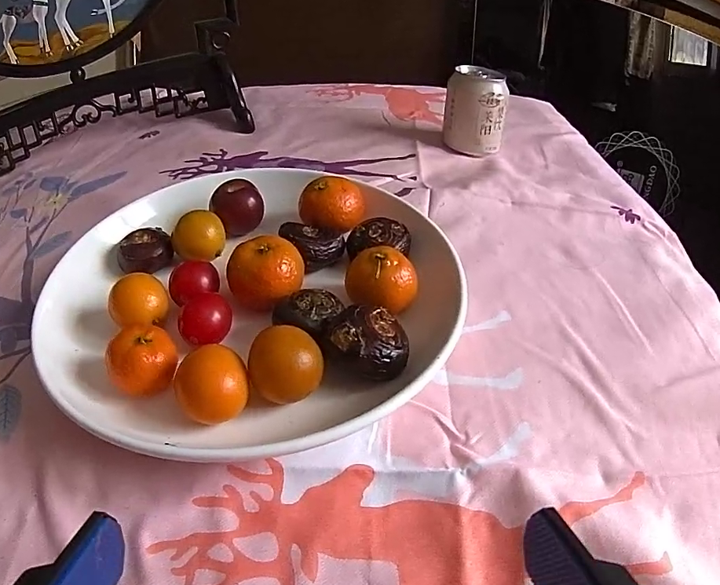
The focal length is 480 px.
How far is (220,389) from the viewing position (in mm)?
206

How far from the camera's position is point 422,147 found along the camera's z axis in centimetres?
49.3

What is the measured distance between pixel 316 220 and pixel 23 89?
134.6cm

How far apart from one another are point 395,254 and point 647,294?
20.0 cm

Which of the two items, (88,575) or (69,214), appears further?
(69,214)

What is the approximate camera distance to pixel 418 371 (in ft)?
0.742

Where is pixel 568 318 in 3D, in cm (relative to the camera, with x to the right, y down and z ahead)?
(13.6, 1.3, 29.7)

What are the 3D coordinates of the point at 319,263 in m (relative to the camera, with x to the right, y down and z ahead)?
(-0.025, -0.019, 0.307)

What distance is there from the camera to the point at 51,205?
1.338 ft

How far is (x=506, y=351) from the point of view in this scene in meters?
0.272

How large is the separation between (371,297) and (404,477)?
10.1cm

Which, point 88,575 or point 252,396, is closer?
point 88,575

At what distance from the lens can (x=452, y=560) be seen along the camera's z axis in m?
0.178

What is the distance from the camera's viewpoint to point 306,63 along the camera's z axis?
111.7 cm

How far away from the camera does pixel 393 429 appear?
232 mm

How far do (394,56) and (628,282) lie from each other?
0.969m

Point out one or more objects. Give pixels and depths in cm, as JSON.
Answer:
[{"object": "white plate", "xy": [75, 376], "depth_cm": 22.7}, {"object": "drink can", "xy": [477, 111], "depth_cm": 46.0}, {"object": "dark red plum", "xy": [238, 205], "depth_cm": 32.5}]

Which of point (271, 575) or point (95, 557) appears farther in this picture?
point (271, 575)
